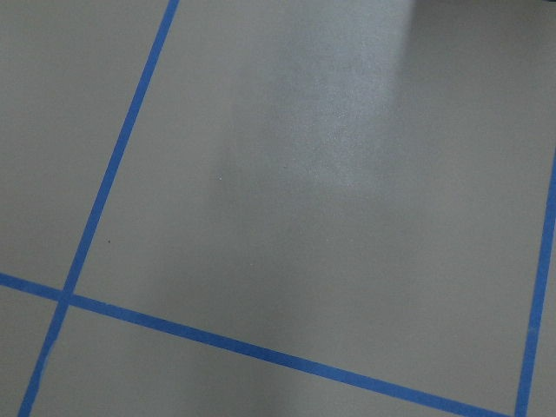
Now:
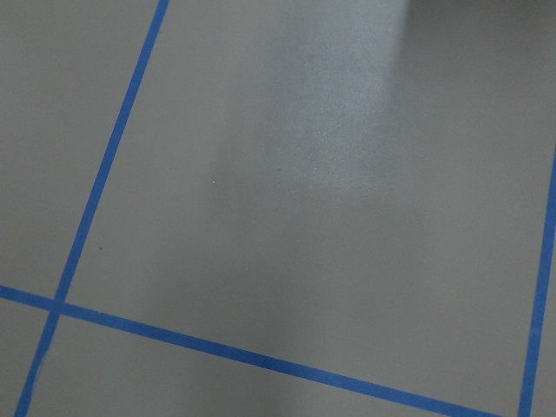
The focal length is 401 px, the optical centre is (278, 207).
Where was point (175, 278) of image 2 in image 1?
[181, 272]
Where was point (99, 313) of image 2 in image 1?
[106, 304]
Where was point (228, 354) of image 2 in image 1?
[232, 347]
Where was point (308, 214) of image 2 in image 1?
[312, 211]
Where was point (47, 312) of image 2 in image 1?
[56, 303]
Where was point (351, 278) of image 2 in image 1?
[353, 275]
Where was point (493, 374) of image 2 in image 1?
[491, 372]
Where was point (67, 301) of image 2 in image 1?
[75, 292]
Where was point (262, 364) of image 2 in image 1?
[265, 357]
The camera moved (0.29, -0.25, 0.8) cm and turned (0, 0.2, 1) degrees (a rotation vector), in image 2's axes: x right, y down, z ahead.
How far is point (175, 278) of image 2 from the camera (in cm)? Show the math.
Match in image 1: (181, 272)
Lens distortion: small
With the camera's turn undone = (181, 272) rotated by (0, -0.2, -1) degrees = (181, 274)
Shift in x = 181 - 175 = 6 px, too small to triangulate
Depth ~ 35.1 cm
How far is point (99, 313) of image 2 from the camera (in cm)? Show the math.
Match in image 1: (106, 304)
Lens distortion: small
With the camera's turn undone = (106, 304) rotated by (0, -0.2, -1) degrees = (106, 307)
Shift in x = 106 - 99 = 7 px, too small to triangulate
Depth ~ 34.7 cm
